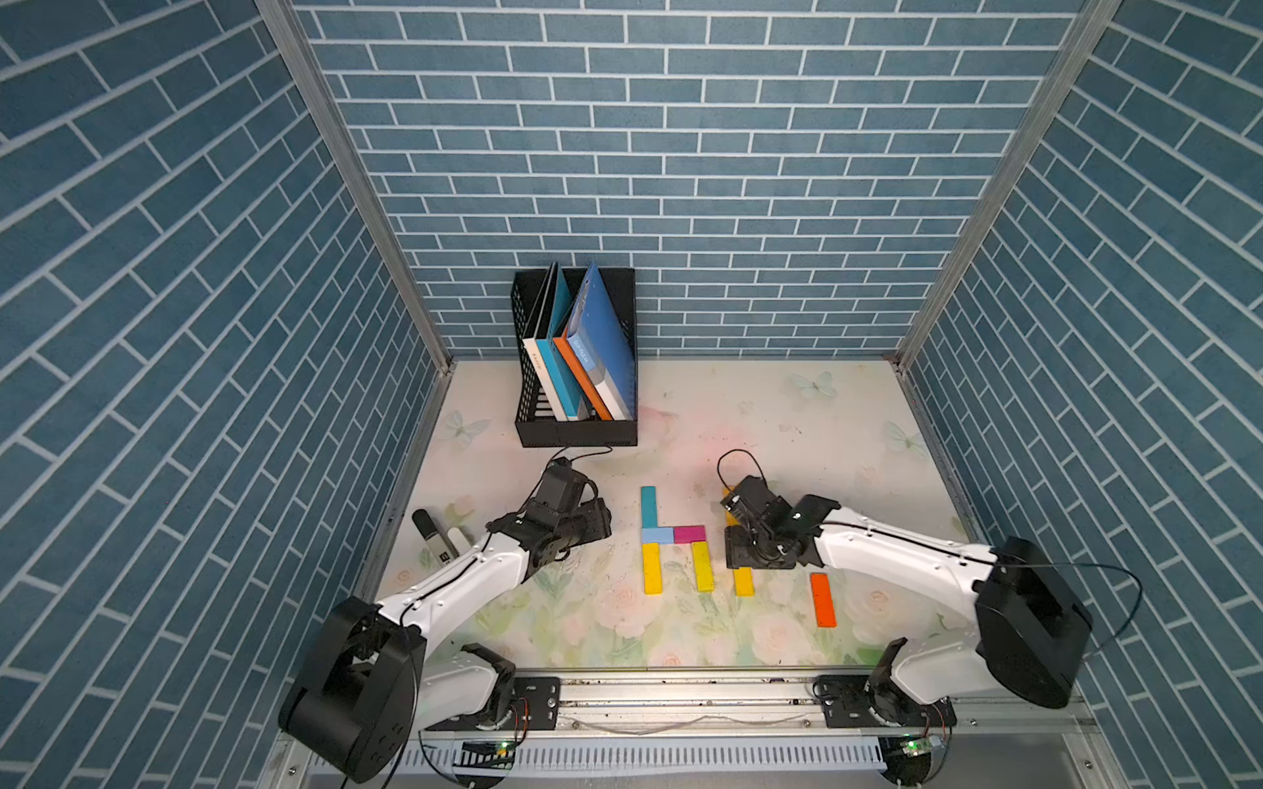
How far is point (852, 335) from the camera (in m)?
1.234
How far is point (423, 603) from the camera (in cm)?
47.1
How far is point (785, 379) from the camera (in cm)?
121.3
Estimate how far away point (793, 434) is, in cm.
110.1
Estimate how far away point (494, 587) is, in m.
0.557
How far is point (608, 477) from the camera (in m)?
1.022
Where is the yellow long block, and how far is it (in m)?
(652, 560), 0.898 m
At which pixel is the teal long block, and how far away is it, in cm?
(649, 503), 98.1 cm
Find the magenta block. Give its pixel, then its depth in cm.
(681, 534), 91.9 cm
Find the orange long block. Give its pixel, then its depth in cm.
(825, 617), 83.8 cm
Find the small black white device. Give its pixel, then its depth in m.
(421, 520), 0.894 m
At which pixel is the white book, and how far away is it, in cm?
(545, 377), 91.1 cm
